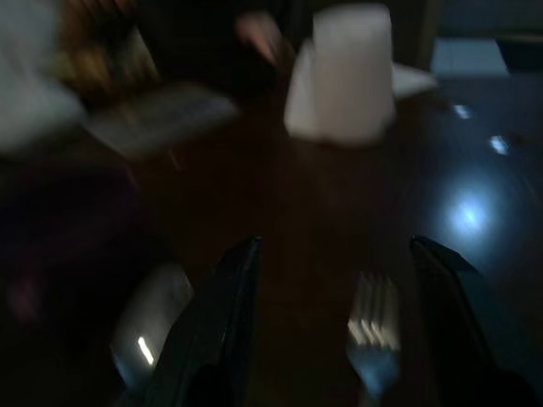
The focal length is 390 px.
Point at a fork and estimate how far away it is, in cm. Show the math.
Pixel: (373, 340)
Endpoints: (347, 351), (398, 351)
Size in the image = 398 - 347 = 51 px
Physical size ~ 2.7 cm
Depth = focal length * physical size / size in the image = 390 * 2.7 / 51 = 20.6 cm
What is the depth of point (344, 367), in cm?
19.7
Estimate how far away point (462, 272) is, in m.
0.084
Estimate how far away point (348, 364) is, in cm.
19.9
